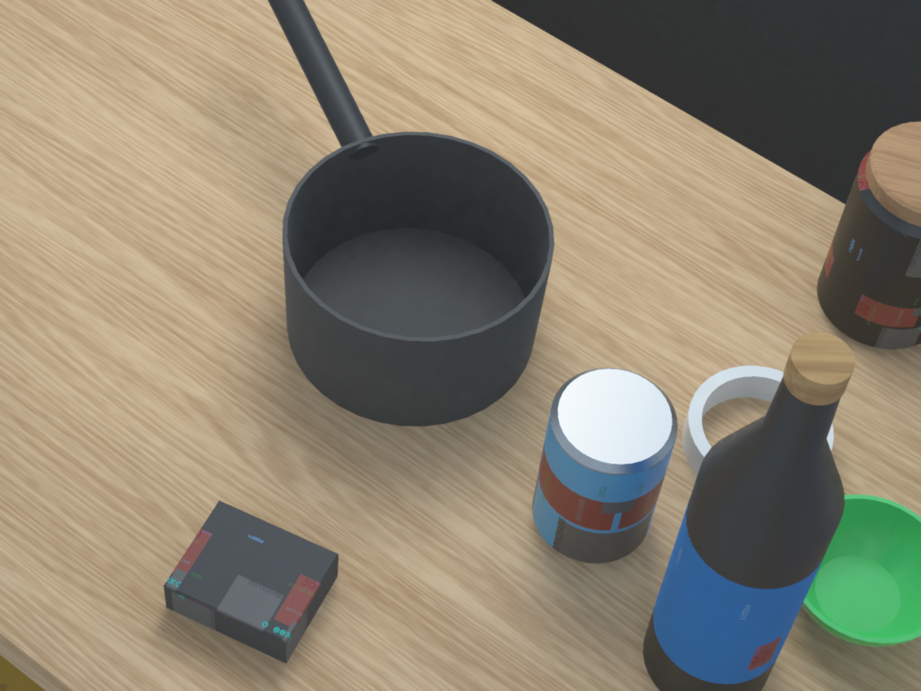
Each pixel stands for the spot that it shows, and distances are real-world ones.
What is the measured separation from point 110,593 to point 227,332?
8.00 inches

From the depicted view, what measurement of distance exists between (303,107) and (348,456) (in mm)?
301

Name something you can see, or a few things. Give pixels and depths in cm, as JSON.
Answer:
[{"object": "bowl", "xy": [870, 575], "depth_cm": 112.7}, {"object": "pot", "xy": [407, 261], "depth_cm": 124.7}]

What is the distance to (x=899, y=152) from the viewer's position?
1154 millimetres

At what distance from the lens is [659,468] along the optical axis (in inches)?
41.39

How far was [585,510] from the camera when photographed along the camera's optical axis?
1072mm

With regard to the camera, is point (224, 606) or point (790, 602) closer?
point (790, 602)

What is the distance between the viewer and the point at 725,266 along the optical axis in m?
1.27

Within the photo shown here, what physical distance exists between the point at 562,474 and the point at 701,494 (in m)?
0.14

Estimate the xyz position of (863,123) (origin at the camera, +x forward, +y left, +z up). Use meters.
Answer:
(1.567, -0.344, 0.189)

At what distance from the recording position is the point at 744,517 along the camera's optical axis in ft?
3.00

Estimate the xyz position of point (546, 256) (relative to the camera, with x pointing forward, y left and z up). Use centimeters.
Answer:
(115.7, -5.4, 5.6)

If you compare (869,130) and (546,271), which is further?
(869,130)

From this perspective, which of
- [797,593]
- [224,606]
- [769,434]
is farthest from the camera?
[224,606]

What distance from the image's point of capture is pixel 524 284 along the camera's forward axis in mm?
1230

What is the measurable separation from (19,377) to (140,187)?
17.5cm

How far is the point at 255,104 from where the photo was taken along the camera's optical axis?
1.33 metres

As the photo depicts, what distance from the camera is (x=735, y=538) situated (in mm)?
921
